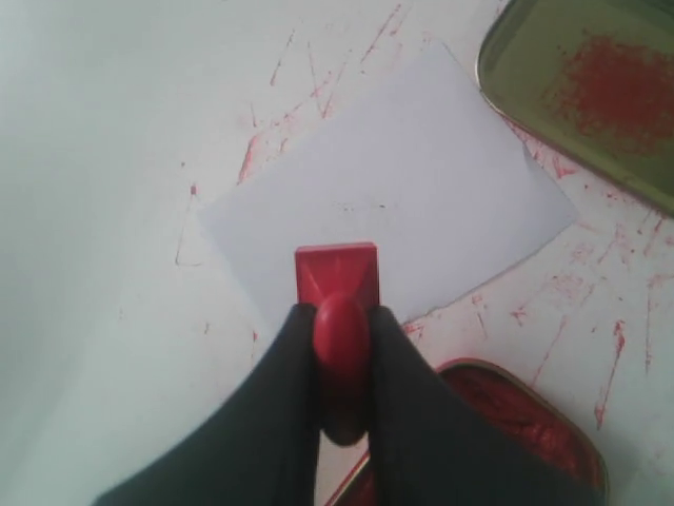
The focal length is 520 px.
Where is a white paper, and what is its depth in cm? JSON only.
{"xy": [422, 178], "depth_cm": 24.7}
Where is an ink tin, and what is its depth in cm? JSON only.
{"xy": [527, 410], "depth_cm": 21.8}
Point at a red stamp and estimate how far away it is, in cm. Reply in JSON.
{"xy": [337, 279], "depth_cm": 11.5}
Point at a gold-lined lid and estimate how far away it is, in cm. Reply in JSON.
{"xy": [589, 95], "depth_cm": 23.9}
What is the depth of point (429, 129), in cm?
25.0
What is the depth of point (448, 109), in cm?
24.9
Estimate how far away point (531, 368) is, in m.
0.229
